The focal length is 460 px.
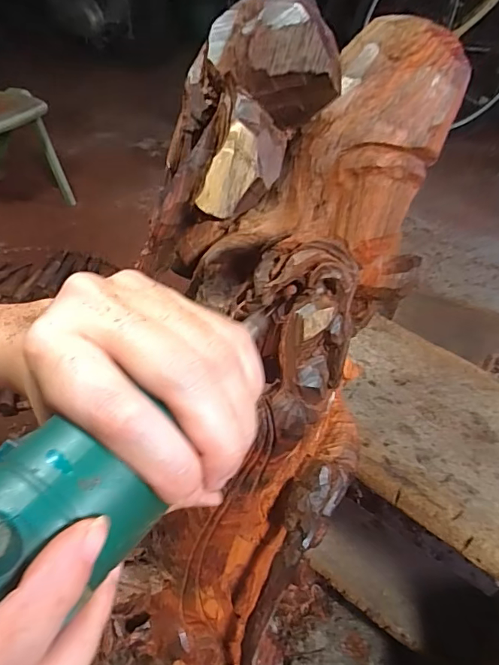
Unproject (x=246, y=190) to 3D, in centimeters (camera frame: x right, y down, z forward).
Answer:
(-0.2, -5.4, 19.6)

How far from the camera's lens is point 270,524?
0.893 ft

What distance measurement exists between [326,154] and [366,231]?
0.134 ft

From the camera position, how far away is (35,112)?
3.810ft

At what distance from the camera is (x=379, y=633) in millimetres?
554

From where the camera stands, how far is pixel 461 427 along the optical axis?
0.430m

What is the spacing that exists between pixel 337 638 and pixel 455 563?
0.706ft

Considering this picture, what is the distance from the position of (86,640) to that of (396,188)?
0.232 m

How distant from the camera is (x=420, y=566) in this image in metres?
0.546

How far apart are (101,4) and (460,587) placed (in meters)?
2.803

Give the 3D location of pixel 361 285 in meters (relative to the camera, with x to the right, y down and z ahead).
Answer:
(0.071, -0.027, 0.321)

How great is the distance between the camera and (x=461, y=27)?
175.0cm

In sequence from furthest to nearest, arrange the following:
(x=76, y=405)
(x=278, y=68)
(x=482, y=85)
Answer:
(x=482, y=85) → (x=278, y=68) → (x=76, y=405)

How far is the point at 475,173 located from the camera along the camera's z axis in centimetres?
173.2

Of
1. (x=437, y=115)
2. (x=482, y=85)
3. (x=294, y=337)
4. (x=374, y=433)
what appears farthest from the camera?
(x=482, y=85)

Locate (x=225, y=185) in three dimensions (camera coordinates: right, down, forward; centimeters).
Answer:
(-1.1, -5.7, 19.8)

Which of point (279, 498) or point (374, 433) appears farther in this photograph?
point (374, 433)

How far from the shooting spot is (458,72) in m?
0.233

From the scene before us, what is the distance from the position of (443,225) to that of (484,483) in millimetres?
1199

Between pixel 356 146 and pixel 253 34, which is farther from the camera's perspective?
pixel 356 146

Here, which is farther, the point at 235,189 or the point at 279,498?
the point at 279,498

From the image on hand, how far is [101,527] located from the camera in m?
0.117

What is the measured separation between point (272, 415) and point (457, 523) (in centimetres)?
20.6
